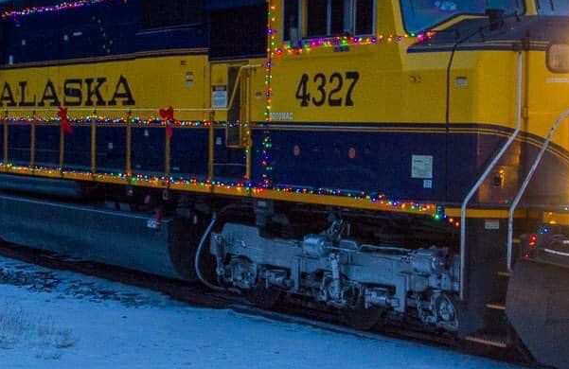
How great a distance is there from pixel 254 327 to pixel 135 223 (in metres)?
3.70

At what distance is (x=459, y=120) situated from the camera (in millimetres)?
8918

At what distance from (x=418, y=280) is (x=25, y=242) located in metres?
9.50

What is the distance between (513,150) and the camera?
29.6 feet

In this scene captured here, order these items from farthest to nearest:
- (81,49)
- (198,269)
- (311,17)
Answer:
(81,49) → (198,269) → (311,17)

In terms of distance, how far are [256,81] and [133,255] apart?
4.07m

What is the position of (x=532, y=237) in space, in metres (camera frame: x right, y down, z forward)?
(2.18, 0.46, 8.72)

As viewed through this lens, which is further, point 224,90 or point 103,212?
point 103,212

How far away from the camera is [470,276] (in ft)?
29.6

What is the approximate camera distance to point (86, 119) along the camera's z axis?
15.7 metres

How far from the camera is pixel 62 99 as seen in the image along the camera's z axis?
16.5 meters

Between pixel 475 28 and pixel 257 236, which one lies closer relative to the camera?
pixel 475 28

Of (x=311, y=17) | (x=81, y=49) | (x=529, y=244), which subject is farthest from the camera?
(x=81, y=49)

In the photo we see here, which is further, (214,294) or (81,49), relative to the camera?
(81,49)

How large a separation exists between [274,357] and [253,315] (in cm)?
235

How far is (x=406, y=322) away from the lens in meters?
10.9

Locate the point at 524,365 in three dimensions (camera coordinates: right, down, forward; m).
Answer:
(2.24, 1.69, 9.32)

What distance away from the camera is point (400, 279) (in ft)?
32.3

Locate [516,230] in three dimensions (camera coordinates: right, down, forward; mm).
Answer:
(2120, 422, 9095)

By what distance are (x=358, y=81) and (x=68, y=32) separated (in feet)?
25.5

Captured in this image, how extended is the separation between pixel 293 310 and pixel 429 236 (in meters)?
2.98

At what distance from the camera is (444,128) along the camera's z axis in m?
9.05

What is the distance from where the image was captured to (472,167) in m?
8.89
